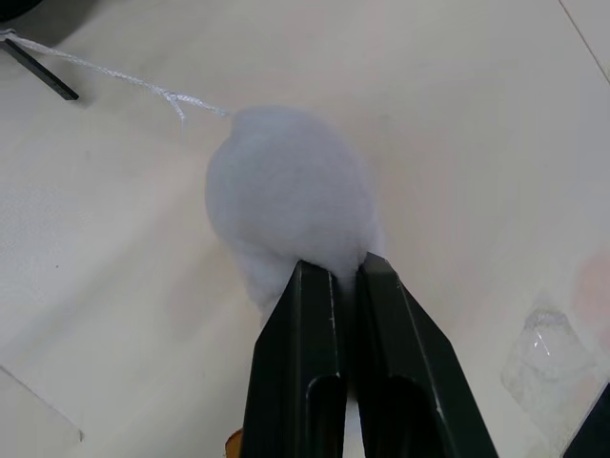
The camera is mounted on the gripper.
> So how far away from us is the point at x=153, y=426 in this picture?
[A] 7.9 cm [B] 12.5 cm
[B]
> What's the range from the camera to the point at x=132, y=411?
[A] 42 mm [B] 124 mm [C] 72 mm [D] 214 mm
[B]
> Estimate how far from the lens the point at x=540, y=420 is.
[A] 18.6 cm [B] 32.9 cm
[A]
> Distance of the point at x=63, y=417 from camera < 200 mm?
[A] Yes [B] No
[A]
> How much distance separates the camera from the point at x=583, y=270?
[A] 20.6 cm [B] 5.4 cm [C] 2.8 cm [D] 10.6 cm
[A]
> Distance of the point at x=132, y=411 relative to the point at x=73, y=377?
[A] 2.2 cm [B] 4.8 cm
[A]
